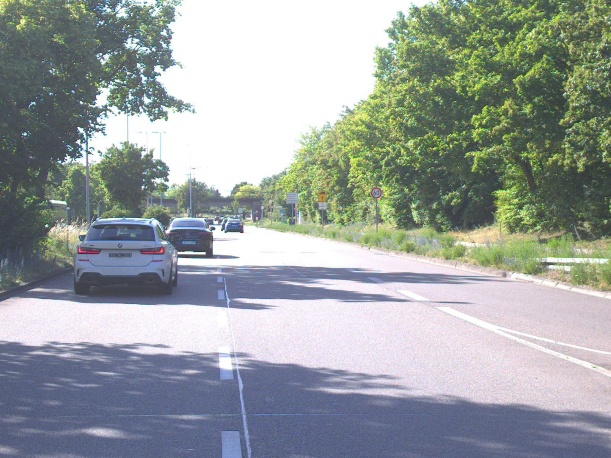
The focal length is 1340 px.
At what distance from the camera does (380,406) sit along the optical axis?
10.7 m

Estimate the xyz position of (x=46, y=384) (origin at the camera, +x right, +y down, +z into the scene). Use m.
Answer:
(-2.29, 1.36, 11.95)

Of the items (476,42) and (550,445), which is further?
(476,42)

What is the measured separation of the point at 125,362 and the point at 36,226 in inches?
743

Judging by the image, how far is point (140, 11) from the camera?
148 feet

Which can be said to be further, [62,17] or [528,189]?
[528,189]

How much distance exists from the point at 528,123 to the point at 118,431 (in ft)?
126

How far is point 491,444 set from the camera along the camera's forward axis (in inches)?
352

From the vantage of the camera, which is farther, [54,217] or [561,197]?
[561,197]

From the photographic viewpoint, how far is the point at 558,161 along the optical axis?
147 ft

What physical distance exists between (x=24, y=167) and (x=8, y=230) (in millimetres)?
2314

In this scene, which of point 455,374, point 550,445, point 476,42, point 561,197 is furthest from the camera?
point 476,42

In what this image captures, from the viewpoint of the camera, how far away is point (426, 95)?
174 ft

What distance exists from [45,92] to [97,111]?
7.33ft

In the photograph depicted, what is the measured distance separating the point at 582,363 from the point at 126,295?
12268mm

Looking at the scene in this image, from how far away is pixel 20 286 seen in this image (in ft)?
82.5

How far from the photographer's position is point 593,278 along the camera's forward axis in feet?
93.6

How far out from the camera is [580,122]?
4400cm

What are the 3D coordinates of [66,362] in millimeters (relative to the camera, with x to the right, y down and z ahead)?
(-2424, 1348, 13709)

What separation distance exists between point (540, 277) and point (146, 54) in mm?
17537

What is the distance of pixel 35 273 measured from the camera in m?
28.5

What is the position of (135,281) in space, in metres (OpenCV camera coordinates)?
(-3.02, 0.92, 24.02)

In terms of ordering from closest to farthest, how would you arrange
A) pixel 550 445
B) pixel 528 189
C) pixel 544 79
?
pixel 550 445
pixel 544 79
pixel 528 189
